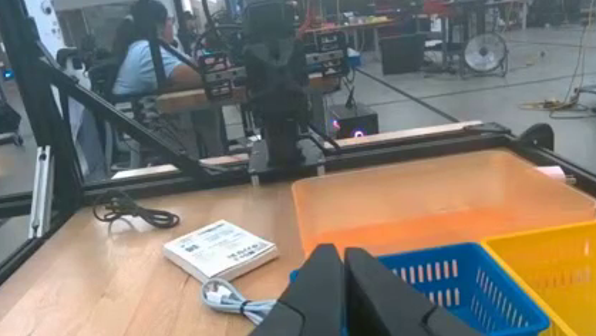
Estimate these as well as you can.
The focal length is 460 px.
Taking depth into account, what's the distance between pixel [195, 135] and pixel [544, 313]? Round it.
Roughly 193 cm in a straight line.
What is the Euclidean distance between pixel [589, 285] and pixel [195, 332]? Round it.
roughly 34 cm
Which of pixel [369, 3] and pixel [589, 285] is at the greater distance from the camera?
Pixel [369, 3] is deeper.
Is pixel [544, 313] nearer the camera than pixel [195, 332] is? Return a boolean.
true
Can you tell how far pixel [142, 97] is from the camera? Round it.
211 cm, roughly.
